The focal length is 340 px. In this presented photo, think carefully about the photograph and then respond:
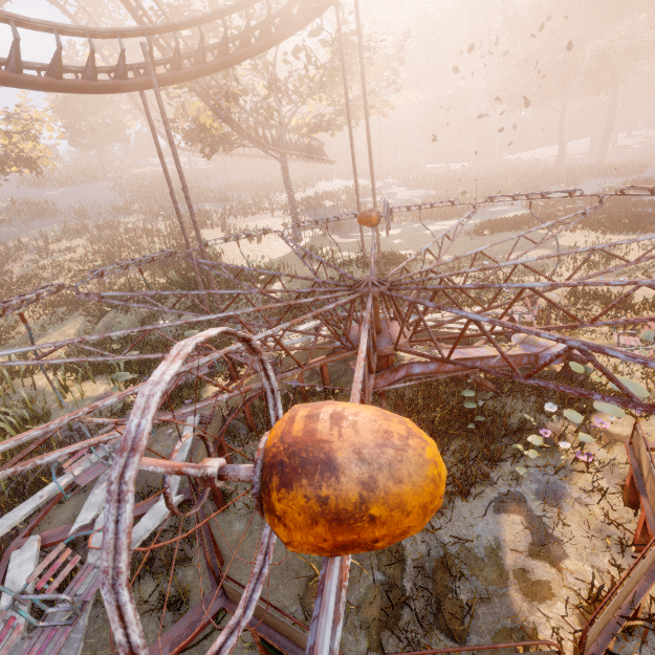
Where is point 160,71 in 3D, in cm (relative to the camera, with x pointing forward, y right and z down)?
(2090, -1040, -1599)

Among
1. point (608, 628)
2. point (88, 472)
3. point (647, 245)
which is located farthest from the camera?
point (647, 245)

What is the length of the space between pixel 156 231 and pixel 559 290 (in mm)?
30456

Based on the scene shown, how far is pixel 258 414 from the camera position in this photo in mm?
7953

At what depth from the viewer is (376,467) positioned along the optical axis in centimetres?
91

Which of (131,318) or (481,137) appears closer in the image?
(131,318)

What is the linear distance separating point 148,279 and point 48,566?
1776 centimetres

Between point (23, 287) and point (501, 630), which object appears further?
point (23, 287)

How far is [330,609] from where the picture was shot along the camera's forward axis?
3.16 ft

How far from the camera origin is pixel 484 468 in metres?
5.74

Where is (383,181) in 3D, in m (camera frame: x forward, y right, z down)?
(48.04, 8.01, -21.01)

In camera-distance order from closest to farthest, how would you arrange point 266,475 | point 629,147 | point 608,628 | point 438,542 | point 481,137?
point 266,475 → point 608,628 → point 438,542 → point 481,137 → point 629,147

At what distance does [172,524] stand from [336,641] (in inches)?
264

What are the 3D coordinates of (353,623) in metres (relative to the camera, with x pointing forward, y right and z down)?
(3.95, 0.31, 3.45)

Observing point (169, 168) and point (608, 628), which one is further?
point (169, 168)

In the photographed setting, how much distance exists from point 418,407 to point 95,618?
6.40 metres

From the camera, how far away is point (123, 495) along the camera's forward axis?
71cm

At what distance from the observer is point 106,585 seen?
2.26 feet

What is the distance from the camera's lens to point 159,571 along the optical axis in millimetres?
5522

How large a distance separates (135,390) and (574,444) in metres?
6.93

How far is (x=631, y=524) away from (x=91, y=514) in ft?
25.7

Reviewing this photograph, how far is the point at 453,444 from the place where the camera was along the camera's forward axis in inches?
250

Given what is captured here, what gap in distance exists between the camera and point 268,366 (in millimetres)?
1548
